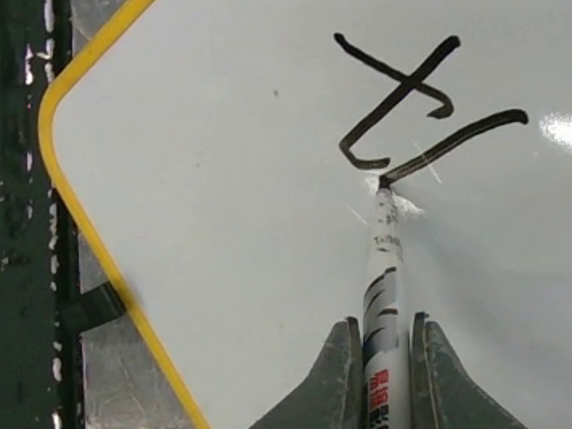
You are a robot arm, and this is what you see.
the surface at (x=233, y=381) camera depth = 0.242 metres
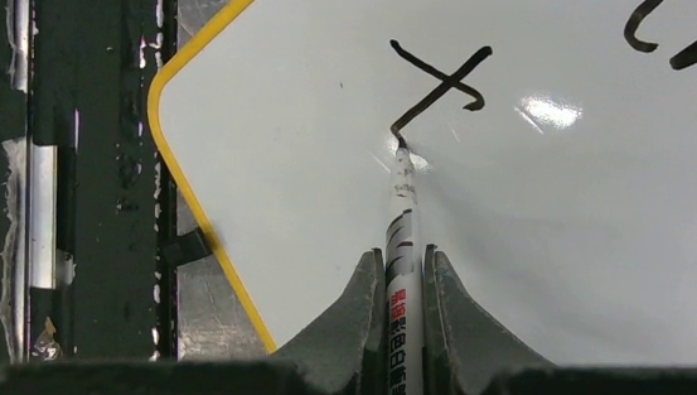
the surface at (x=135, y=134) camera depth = 0.287 metres
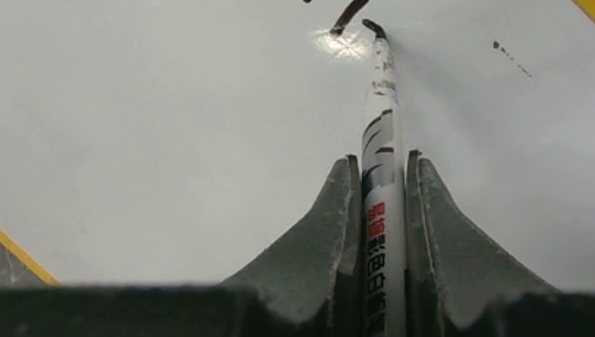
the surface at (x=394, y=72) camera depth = 0.190 metres
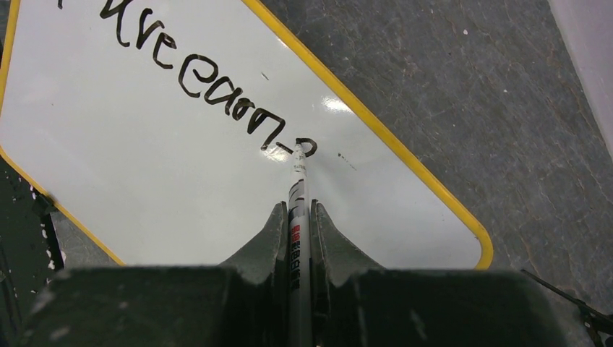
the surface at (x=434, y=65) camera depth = 0.417 metres
